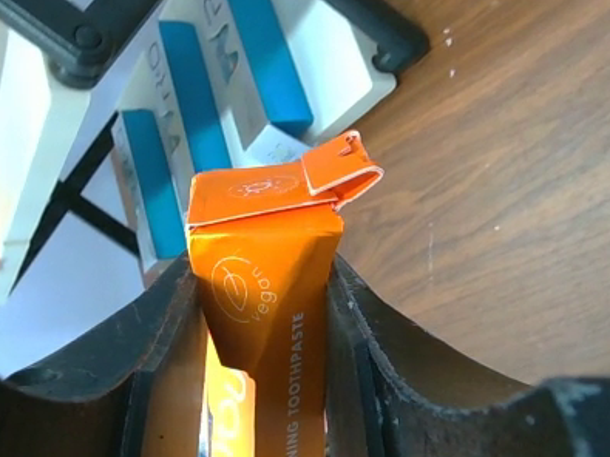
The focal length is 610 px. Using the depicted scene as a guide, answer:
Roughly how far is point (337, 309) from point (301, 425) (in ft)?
0.136

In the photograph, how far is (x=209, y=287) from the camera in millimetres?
122

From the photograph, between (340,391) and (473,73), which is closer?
(340,391)

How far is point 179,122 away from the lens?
21.70 inches

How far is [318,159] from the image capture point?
12.7cm

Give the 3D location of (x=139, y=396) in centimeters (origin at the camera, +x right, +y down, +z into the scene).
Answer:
(-1.9, 1.9, 6.9)

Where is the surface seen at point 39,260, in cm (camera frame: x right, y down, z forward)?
(-39.0, 4.7, 87.3)

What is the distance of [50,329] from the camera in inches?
33.47

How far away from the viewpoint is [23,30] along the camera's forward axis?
0.255 meters

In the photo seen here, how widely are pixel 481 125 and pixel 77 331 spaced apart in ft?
2.286

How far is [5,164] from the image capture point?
0.417 meters

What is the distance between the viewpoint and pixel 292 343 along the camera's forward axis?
12.7 cm

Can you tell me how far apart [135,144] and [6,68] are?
0.308 m

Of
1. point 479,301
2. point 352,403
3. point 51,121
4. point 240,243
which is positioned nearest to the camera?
point 352,403

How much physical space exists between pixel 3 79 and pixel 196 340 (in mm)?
350

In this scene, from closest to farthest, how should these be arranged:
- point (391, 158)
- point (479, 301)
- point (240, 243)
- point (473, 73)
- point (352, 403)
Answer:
point (352, 403) → point (240, 243) → point (473, 73) → point (479, 301) → point (391, 158)

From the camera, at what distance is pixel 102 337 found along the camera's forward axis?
0.295 ft

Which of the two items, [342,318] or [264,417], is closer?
[342,318]

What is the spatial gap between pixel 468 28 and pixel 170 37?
0.314 m

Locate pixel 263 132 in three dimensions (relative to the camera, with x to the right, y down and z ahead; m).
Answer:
(-0.030, -0.070, 0.434)

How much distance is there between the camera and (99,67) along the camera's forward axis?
26.7cm

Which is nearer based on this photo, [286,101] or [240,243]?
[240,243]

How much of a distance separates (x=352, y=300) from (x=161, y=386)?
4.0 cm
